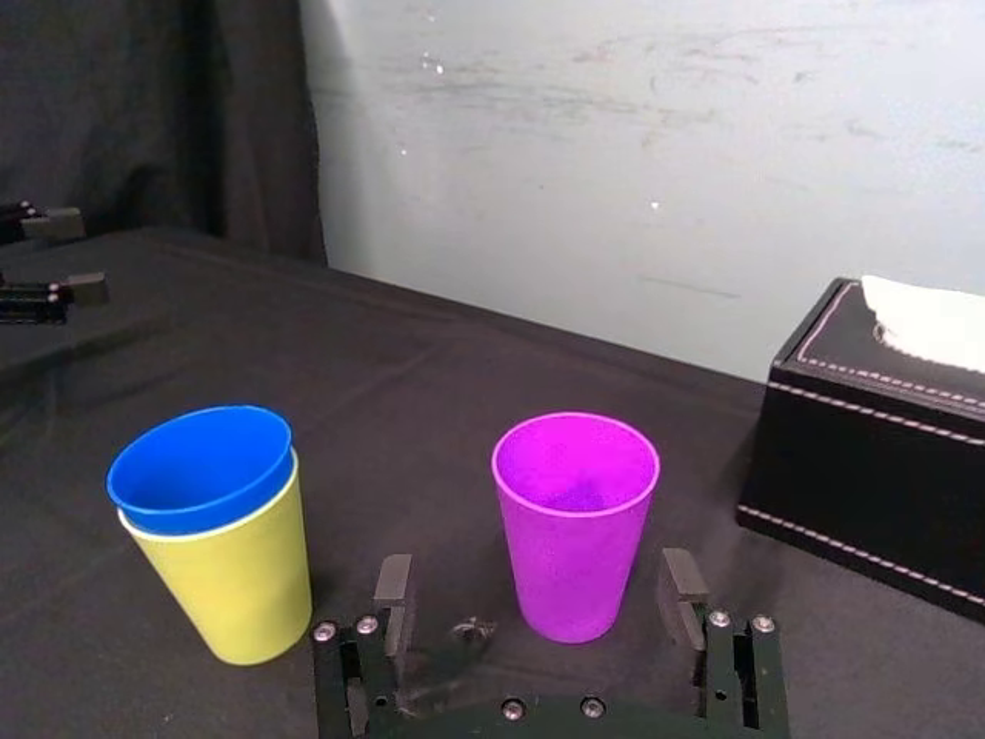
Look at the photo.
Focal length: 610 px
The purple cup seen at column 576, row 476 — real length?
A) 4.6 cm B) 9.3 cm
B
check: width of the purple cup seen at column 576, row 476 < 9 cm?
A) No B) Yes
B
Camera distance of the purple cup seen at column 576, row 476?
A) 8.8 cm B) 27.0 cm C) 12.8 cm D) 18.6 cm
B
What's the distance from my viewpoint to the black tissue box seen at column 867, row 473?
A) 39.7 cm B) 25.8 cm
B
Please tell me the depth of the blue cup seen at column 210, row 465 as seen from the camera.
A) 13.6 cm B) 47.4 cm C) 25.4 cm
C
